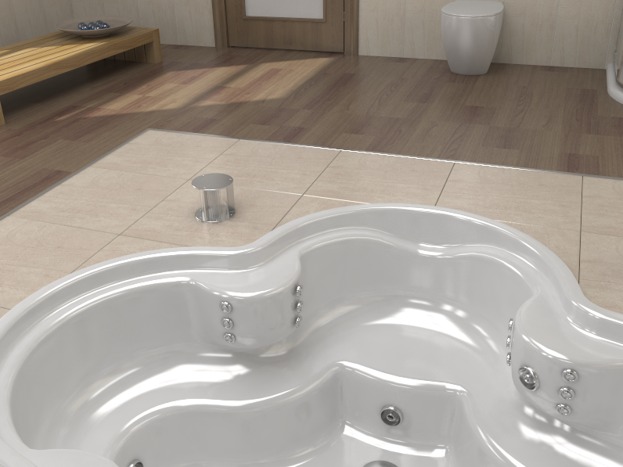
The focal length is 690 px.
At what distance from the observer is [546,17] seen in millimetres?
4131

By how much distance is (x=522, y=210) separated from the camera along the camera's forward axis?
2516 mm

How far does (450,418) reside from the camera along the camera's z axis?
7.60ft

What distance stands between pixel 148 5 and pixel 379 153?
2785 millimetres

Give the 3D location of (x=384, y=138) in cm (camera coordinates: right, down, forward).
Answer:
(34, -44, 321)

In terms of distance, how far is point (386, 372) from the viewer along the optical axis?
7.71ft

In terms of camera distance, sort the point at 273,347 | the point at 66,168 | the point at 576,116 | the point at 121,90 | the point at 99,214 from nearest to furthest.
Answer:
the point at 273,347, the point at 99,214, the point at 66,168, the point at 576,116, the point at 121,90

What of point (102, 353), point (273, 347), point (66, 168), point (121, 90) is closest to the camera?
point (102, 353)

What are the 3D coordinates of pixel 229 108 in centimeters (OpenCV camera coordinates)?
(-44, -67, 366)

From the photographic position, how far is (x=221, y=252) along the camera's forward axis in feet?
7.39

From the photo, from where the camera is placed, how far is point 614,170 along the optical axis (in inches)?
111

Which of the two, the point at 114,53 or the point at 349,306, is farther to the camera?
the point at 114,53

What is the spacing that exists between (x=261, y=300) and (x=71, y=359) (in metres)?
0.61

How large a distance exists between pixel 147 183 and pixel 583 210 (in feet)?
5.48

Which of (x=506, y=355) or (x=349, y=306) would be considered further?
(x=349, y=306)

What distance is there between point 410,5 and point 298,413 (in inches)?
117

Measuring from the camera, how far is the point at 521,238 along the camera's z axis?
2295 mm

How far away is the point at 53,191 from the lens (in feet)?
9.05

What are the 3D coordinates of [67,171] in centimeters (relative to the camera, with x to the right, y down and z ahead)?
(-104, -26, 294)

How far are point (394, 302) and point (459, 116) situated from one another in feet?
4.16

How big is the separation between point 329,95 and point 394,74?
0.56 m

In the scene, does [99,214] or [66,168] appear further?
[66,168]

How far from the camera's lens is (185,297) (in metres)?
2.27
